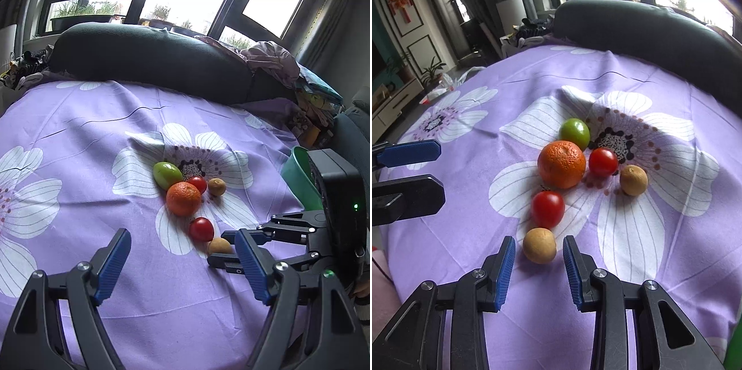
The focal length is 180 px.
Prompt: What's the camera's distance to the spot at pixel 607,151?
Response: 15.6 cm

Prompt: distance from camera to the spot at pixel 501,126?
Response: 19.0 cm

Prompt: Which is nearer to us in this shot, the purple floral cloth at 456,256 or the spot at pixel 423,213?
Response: The spot at pixel 423,213

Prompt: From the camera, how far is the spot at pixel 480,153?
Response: 15.9 cm

